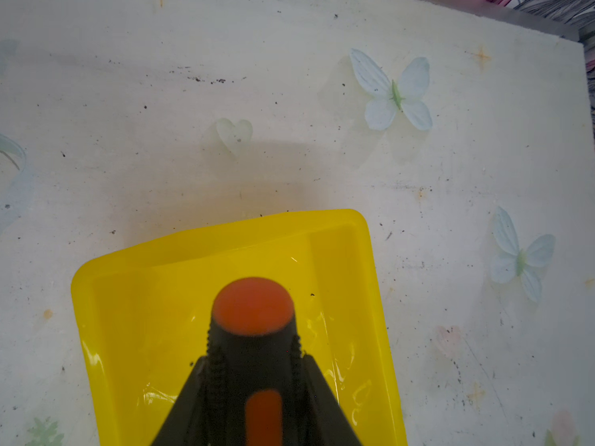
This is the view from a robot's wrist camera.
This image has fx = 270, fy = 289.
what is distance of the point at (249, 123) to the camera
24.3 cm
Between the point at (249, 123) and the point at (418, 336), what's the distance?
26.2 cm
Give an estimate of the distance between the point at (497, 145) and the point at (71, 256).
46.6 cm
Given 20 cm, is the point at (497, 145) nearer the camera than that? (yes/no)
no
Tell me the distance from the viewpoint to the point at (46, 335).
16.9 cm
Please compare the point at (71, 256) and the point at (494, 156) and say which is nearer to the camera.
the point at (71, 256)
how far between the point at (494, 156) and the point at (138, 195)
40.2 cm
